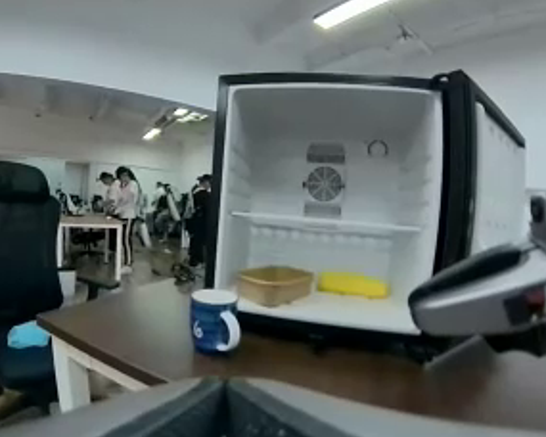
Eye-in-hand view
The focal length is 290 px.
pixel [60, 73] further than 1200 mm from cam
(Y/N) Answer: Y
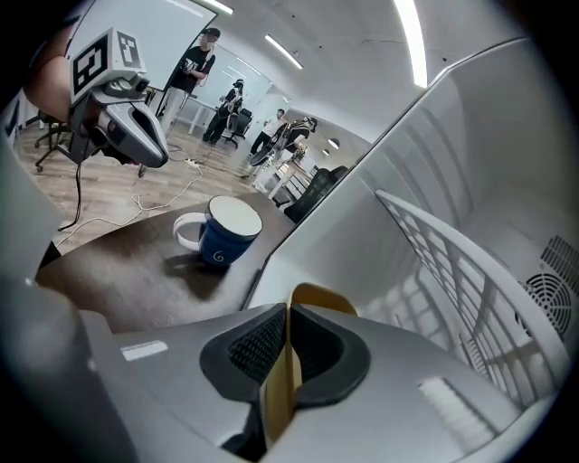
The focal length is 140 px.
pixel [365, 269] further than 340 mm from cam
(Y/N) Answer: N
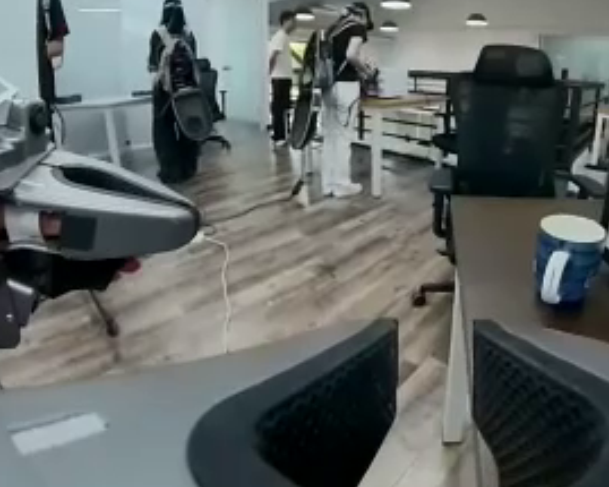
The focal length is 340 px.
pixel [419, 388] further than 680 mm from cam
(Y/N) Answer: Y
